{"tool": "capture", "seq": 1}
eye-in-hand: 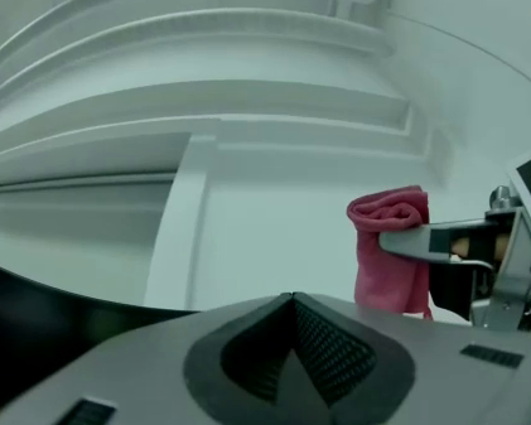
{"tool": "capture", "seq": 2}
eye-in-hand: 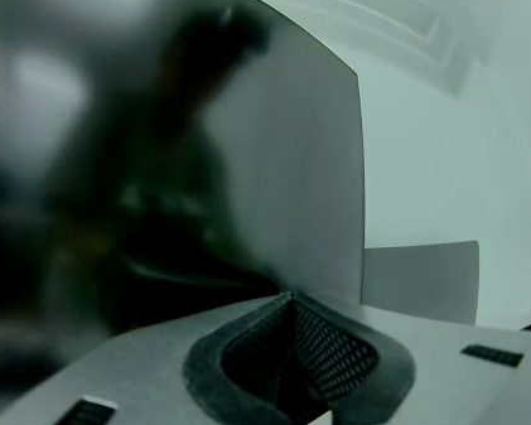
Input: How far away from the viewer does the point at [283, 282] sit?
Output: ~122 millimeters
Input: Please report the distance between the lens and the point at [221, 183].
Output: ~111 millimeters
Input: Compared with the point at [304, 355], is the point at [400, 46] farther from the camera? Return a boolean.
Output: True
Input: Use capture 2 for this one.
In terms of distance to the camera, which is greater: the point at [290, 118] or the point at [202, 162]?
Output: The point at [290, 118]
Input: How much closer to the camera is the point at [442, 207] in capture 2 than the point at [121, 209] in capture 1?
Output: 353 millimeters
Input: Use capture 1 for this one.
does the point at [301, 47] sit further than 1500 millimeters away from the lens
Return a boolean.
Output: False
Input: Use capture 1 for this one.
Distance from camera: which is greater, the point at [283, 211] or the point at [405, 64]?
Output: The point at [405, 64]
